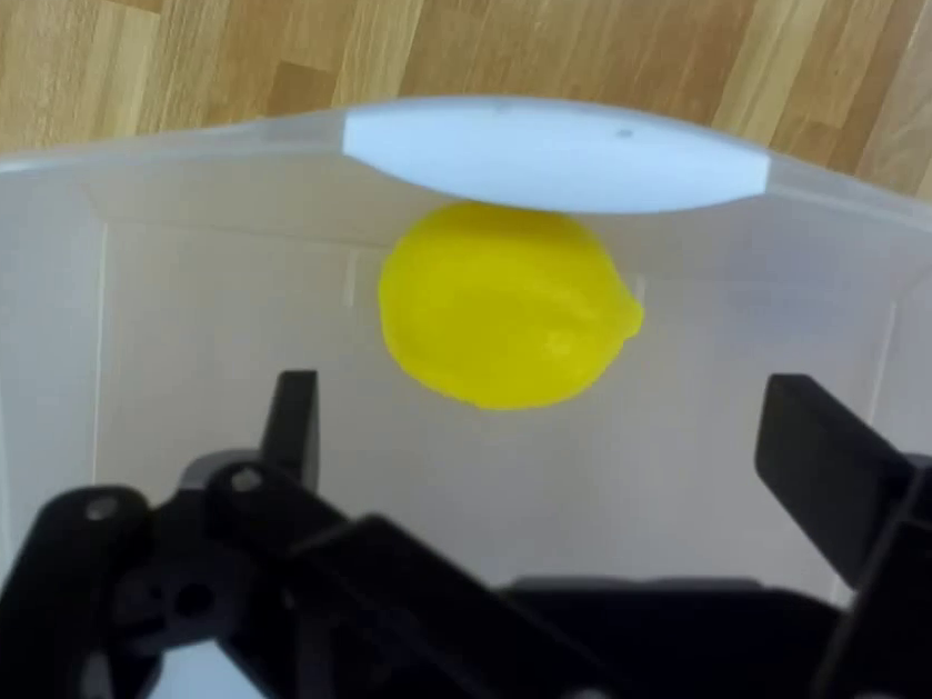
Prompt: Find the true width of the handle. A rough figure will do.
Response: ~2 centimetres

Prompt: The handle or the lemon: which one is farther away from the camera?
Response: the lemon

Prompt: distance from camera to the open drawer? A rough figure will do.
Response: ~24 centimetres

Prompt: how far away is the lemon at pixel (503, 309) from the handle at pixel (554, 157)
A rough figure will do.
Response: ~6 centimetres

